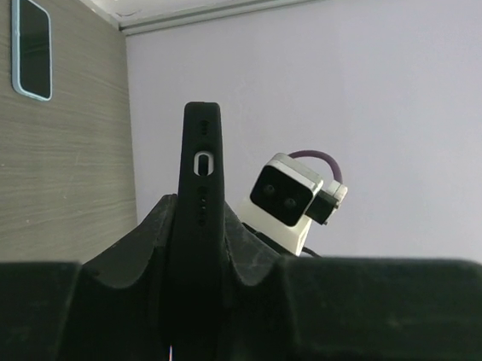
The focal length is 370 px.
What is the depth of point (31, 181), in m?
0.552
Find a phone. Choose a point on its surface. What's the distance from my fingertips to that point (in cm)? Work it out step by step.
Where the fingertips would meet: at (190, 202), depth ≈ 14.9 cm
Phone: at (31, 27), depth ≈ 56.8 cm
Forward = object depth - fingertip depth = 56.8 - 14.9 = 41.9 cm
Right of the fingertips ≈ -25.6 cm
Down from the fingertips ≈ -21.9 cm
Distance = √(forward² + right² + down²) = √(41.9² + (-25.6)² + (-21.9)²) = 53.8 cm
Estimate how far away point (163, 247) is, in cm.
9.1
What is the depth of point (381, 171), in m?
0.803
